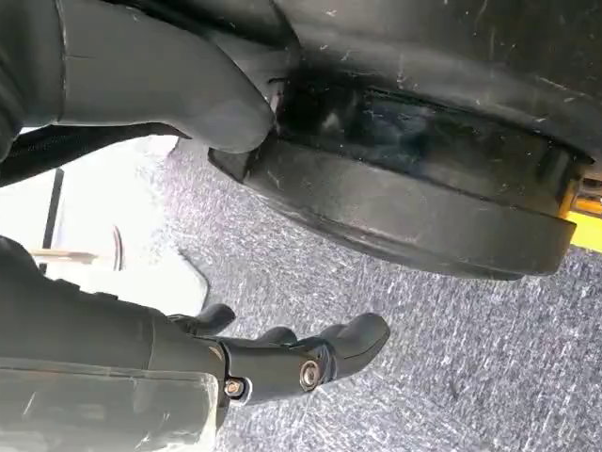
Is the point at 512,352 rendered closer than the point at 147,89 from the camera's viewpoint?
No

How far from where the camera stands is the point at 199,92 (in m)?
0.08

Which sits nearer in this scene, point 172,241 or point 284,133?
point 284,133

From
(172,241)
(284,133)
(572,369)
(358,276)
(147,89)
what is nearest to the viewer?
(147,89)

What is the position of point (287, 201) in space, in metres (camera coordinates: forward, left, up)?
(0.101, 0.004, 0.006)

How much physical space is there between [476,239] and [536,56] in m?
0.04

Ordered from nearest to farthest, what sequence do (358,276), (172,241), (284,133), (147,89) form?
(147,89)
(284,133)
(358,276)
(172,241)

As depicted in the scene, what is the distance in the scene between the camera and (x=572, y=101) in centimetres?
8.3

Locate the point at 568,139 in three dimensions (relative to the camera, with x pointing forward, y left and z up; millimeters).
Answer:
(90, -57, 18)

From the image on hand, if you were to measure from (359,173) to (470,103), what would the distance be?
0.03 metres

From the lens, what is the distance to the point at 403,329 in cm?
57.6

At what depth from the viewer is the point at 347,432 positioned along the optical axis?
1.983 ft

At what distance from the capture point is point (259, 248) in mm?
832

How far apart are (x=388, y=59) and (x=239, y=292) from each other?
796mm

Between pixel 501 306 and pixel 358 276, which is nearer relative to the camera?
pixel 501 306

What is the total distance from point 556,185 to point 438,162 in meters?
0.03

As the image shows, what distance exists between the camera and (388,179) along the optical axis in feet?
0.29

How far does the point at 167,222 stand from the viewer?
3.523ft

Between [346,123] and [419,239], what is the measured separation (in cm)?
3.1

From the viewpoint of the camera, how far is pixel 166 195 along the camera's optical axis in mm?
1118

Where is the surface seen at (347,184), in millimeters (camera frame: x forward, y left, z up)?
(92, -10, 9)

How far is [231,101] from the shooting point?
89 millimetres

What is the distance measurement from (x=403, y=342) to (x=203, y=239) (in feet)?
1.86
